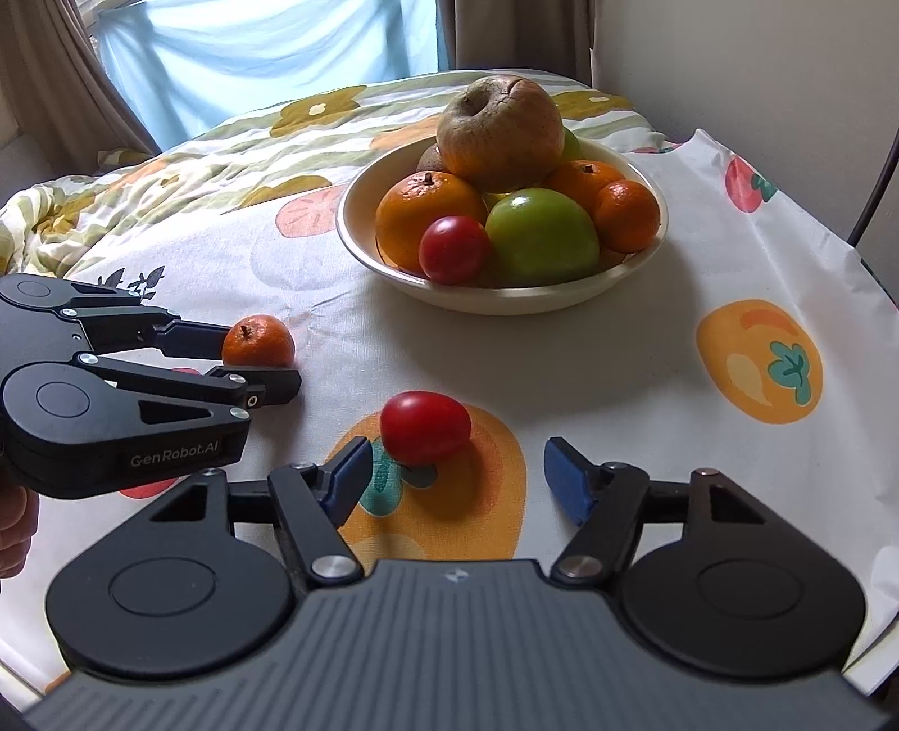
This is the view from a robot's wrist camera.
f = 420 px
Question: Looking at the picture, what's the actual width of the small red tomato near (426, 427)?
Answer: 1.4 inches

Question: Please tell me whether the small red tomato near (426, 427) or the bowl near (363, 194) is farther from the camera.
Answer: the bowl

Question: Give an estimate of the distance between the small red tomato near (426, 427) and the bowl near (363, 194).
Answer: 7.0 inches

